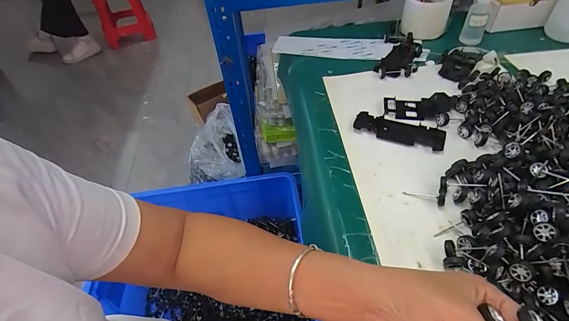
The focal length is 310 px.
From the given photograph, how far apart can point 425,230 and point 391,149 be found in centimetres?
12.7

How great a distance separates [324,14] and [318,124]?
0.669 metres

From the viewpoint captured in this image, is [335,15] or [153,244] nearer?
[153,244]

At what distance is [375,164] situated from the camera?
41.6 cm

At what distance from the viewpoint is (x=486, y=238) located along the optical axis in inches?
12.26

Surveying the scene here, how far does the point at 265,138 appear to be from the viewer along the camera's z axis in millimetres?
968

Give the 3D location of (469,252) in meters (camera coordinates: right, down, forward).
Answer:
(0.189, 0.094, 0.316)

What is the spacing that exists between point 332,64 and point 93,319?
0.534 meters

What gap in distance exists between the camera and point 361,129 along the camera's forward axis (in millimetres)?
459

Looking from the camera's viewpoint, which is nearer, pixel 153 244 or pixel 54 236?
pixel 54 236

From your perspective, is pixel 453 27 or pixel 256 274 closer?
pixel 256 274

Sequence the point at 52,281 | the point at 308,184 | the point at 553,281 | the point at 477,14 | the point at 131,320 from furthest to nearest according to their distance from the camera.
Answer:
the point at 308,184, the point at 477,14, the point at 131,320, the point at 553,281, the point at 52,281

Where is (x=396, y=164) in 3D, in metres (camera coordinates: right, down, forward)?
(0.149, 0.006, 0.413)

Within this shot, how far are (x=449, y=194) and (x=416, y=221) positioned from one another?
0.059 m

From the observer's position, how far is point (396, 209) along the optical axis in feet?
1.214

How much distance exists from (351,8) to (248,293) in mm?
966

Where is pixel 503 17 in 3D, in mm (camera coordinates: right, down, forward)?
(441, -286, 623)

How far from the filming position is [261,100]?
0.871 m

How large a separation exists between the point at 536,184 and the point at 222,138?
1.090m

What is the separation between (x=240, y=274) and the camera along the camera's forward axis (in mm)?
291

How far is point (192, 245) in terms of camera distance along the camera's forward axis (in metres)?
0.303

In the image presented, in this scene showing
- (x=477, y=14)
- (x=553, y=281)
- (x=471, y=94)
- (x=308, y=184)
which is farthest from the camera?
(x=308, y=184)

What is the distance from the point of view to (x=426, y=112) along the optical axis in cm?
47.3
